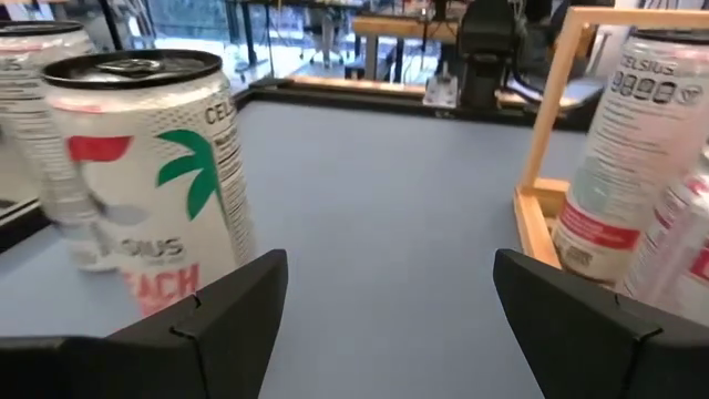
- fingertip plane to the silver cola can near (38, 42): 9.9 cm.
- claw alignment to the silver cola can near (38, 42): Left by 17.2 cm / up by 7.0 cm.
